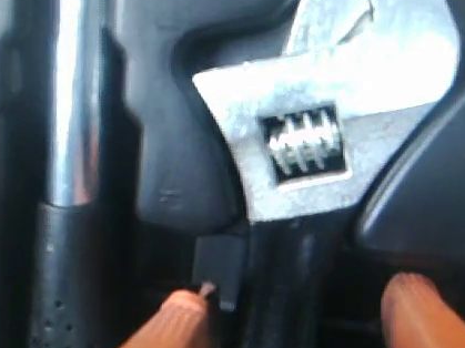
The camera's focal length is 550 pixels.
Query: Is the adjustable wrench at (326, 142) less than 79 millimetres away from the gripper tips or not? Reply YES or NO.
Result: YES
